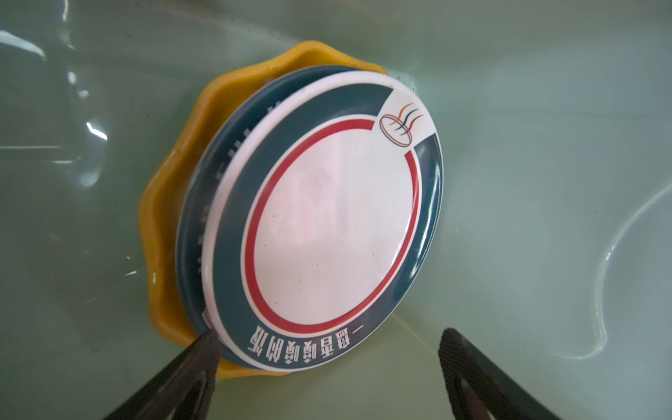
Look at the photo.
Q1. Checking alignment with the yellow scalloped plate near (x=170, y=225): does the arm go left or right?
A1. Left.

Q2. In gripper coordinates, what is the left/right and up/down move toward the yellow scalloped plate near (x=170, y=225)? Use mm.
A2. 65 millimetres to the left, 37 millimetres up.

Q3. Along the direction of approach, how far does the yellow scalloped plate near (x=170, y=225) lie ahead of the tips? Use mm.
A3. 23 millimetres.

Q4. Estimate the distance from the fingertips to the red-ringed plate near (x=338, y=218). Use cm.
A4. 6.6 centimetres.

